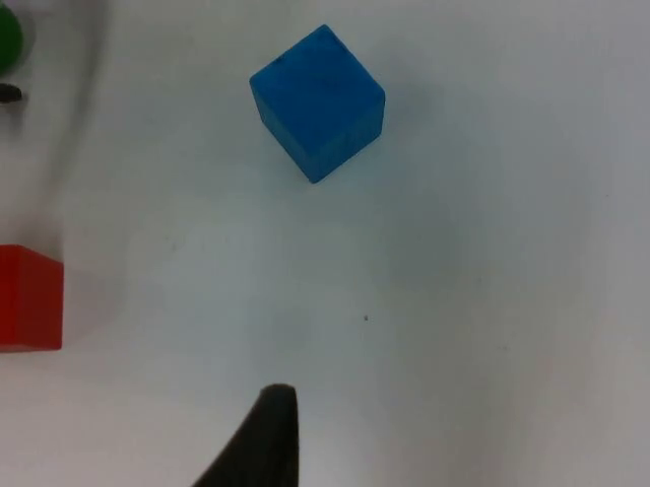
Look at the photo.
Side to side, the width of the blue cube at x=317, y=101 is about 6 cm.
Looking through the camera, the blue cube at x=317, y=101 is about 30 cm away.
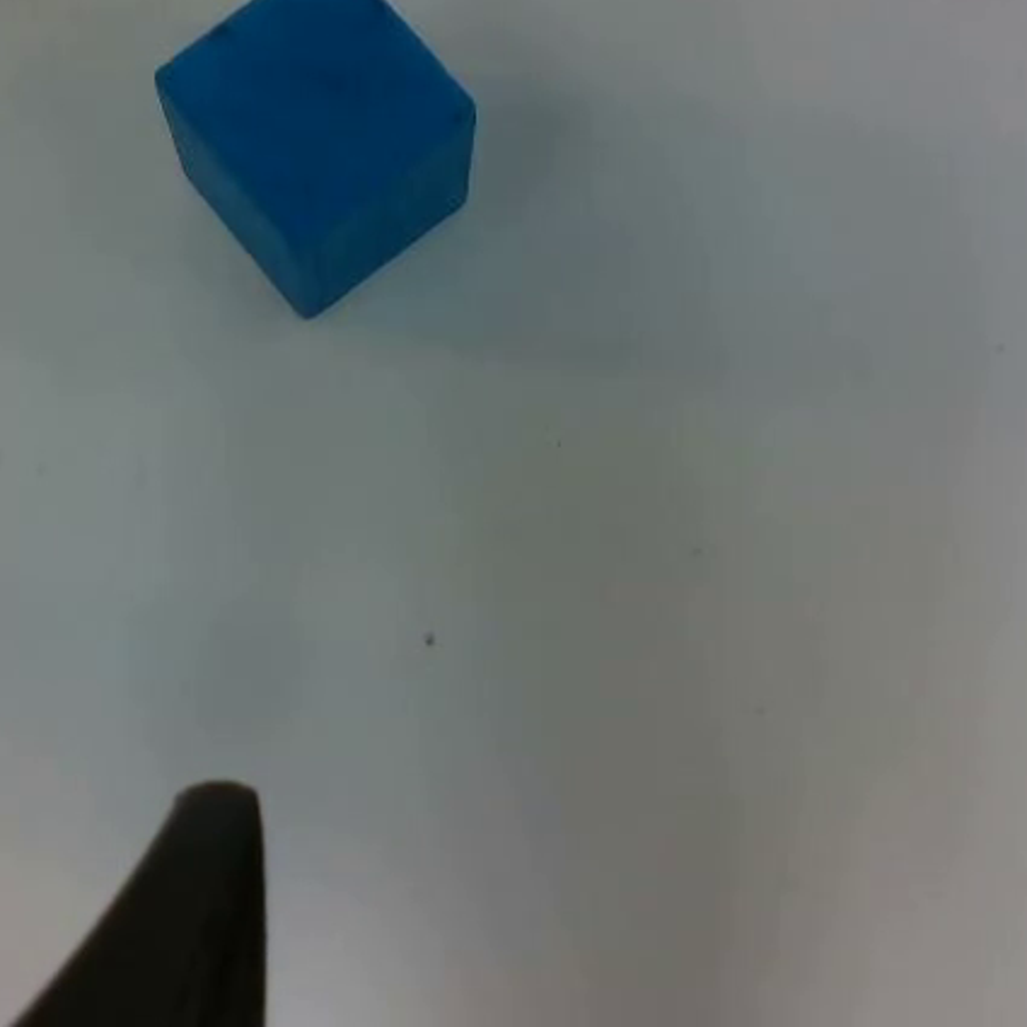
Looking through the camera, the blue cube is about 31 cm away.
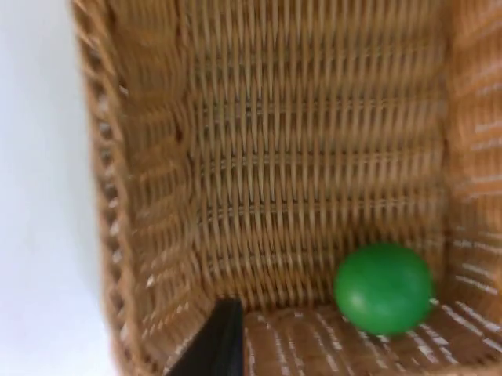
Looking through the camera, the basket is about 20 cm away.
